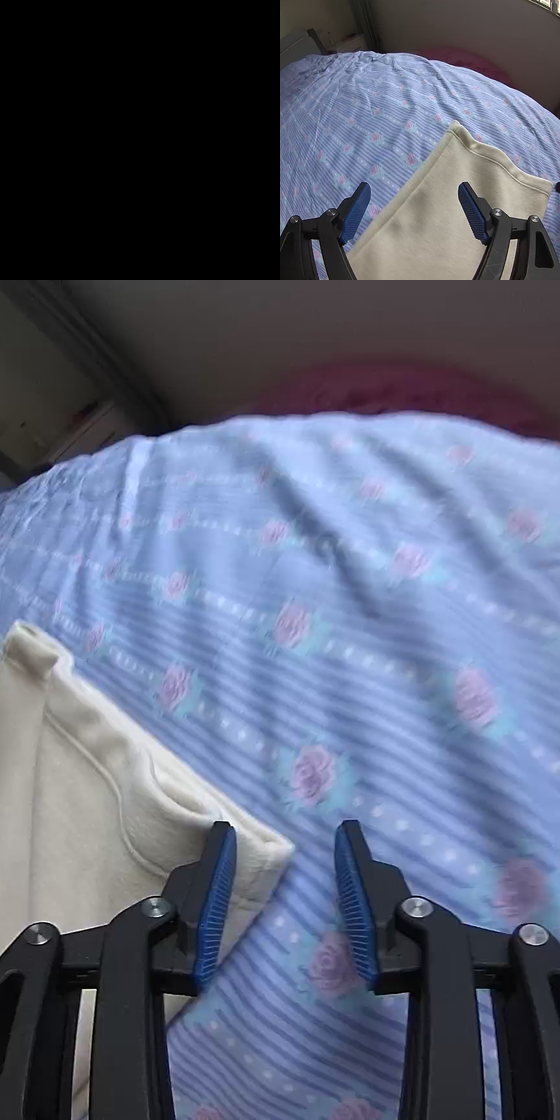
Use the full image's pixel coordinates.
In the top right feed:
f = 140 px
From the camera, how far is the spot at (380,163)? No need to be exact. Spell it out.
nine inches
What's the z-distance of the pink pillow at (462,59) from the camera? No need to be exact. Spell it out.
thirty-seven inches
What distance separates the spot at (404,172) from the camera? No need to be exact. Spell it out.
nine inches
